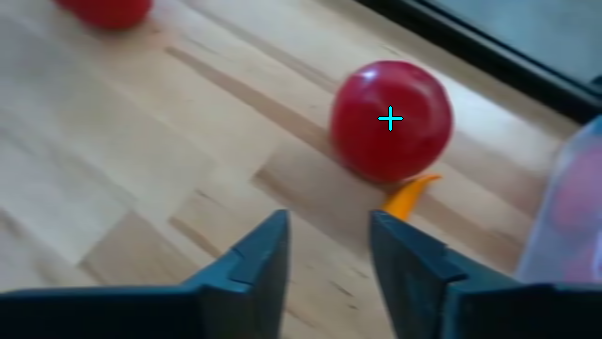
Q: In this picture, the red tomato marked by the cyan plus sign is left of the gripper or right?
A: Right.
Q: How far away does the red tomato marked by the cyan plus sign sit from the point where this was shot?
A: Around 153 mm.
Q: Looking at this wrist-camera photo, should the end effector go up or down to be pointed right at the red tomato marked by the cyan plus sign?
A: Up.
